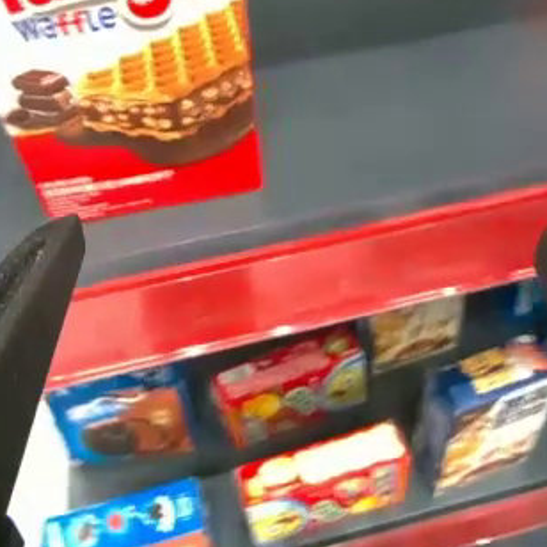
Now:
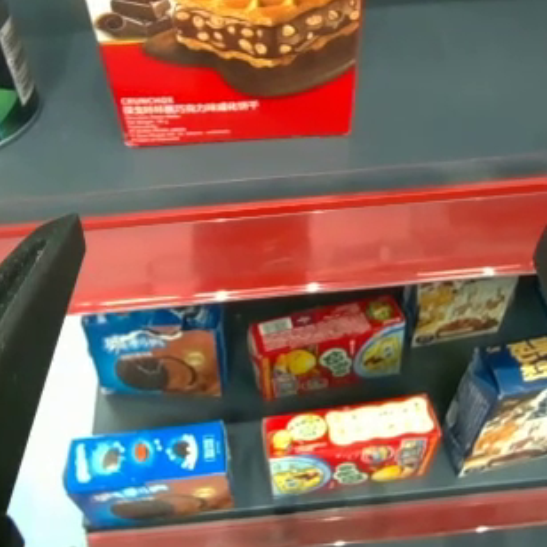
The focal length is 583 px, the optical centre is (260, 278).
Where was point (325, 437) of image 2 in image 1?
[298, 478]
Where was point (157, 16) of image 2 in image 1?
[62, 106]
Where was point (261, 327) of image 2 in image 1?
[222, 377]
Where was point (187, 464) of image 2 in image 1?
[163, 526]
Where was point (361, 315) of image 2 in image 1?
[319, 351]
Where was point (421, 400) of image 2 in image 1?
[387, 426]
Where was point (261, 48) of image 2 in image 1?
[166, 123]
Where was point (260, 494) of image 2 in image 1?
[242, 546]
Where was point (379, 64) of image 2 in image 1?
[286, 119]
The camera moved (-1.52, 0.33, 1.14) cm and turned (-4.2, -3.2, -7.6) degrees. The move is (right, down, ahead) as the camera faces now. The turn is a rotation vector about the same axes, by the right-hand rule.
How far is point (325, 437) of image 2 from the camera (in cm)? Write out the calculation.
Match in image 1: (298, 478)
Lens distortion: small
With the camera's turn undone = (298, 478) rotated by (4.2, 3.2, 7.6) degrees = (306, 437)
Parallax in x = 306 - 325 = -19 px
Pixels from centre = 306 - 260 = 46 px
Depth = (focal length * move right - pixels from centre * move ahead) / parallax = (583 * (-1.52) - 46 * 1.14) / (-19) = (-886.16 - 52.44) / (-19) = -938.6 / (-19) = 49.4 cm
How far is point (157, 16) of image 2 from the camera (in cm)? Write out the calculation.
Match in image 1: (62, 106)
Lens distortion: small
With the camera's turn undone = (62, 106) rotated by (4.2, 3.2, 7.6) degrees = (120, 39)
Parallax in x = 120 - 157 = -37 px
Pixels from centre = 120 - 260 = -140 px
Depth = (focal length * move right - pixels from centre * move ahead) / parallax = (583 * (-1.52) - (-140) * 1.14) / (-37) = (-886.16 - (-159.6)) / (-37) = -726.56 / (-37) = 19.6 cm
